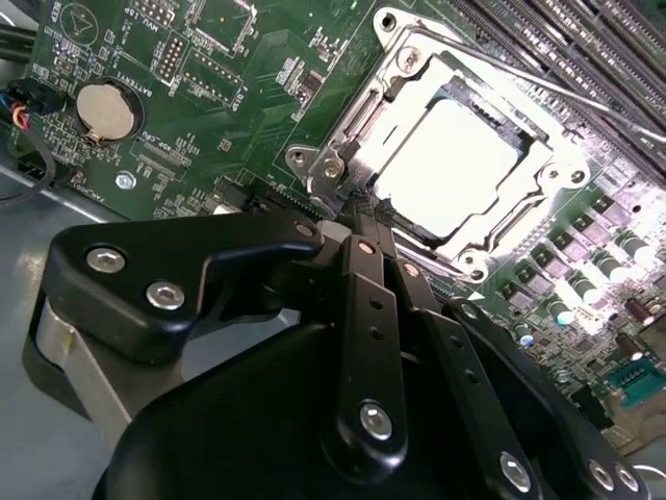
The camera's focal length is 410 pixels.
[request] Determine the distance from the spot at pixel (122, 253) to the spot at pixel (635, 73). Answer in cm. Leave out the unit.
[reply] 16.7
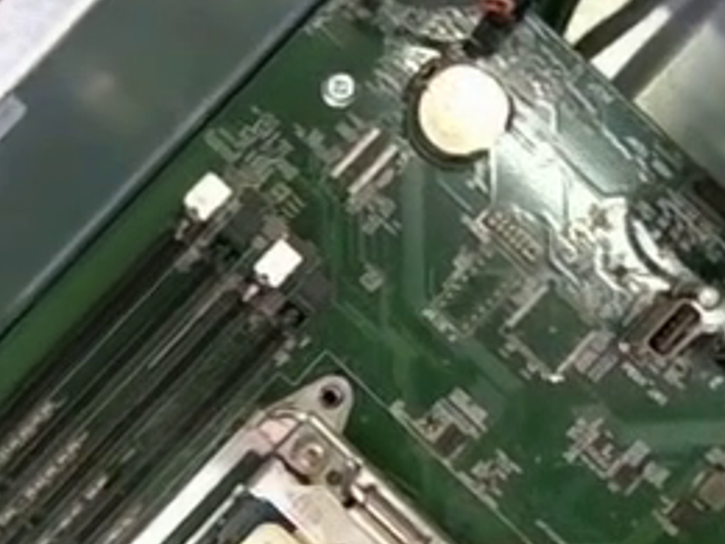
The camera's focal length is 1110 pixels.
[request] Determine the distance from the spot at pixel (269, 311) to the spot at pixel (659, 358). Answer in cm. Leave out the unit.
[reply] 8.9
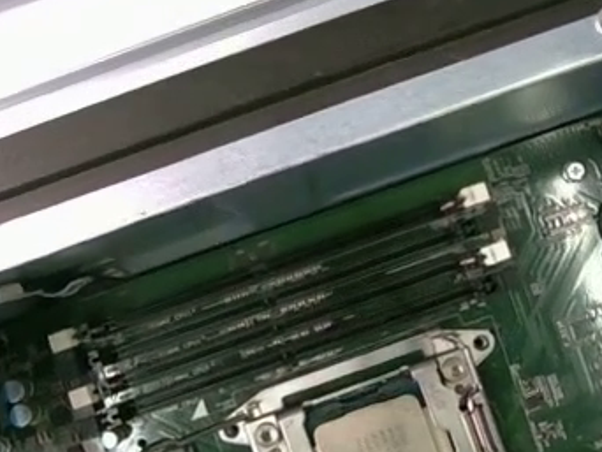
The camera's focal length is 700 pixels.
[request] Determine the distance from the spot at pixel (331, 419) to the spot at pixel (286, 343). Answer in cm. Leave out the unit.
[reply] 3.1
